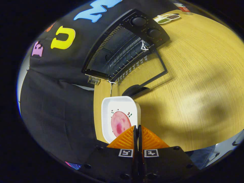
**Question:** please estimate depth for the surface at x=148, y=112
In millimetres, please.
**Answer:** Looks like 229 mm.

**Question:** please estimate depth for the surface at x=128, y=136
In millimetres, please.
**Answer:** Looks like 105 mm.

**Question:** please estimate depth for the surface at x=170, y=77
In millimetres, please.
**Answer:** Looks like 191 mm.

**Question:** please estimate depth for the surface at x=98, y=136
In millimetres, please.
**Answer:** Looks like 549 mm.

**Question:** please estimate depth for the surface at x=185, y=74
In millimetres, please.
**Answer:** Looks like 155 mm.

